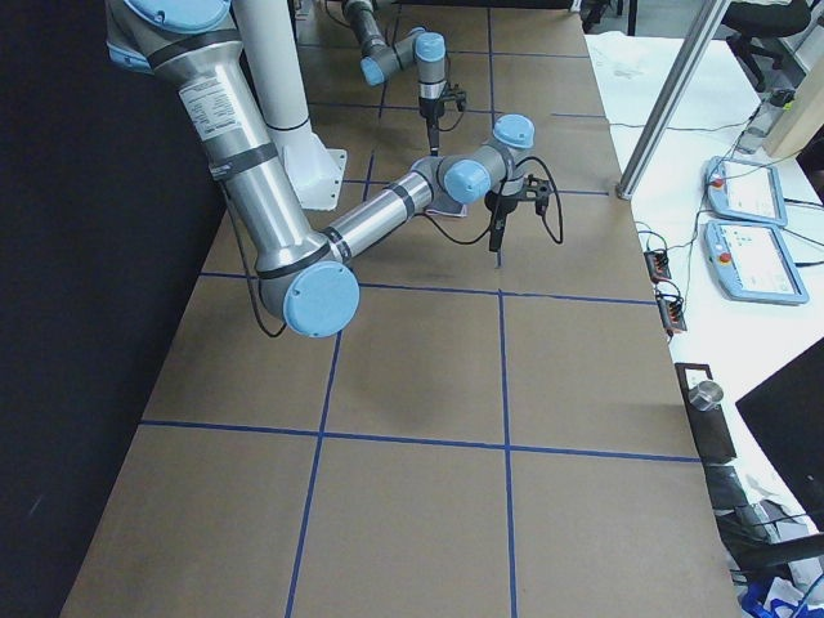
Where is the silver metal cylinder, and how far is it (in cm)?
(707, 394), 109.4 cm
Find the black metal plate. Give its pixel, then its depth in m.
(713, 439), 1.055 m
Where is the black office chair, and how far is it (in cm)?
(748, 26), 305.6 cm
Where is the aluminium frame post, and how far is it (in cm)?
(676, 92), 114.2 cm
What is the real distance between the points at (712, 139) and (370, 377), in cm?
159.9
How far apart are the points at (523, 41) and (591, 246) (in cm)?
113.9
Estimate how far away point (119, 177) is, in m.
1.016
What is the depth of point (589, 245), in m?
1.333
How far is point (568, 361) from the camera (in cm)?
112.3
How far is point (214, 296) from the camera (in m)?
1.207
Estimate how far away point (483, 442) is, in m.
1.014
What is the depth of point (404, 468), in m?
0.981
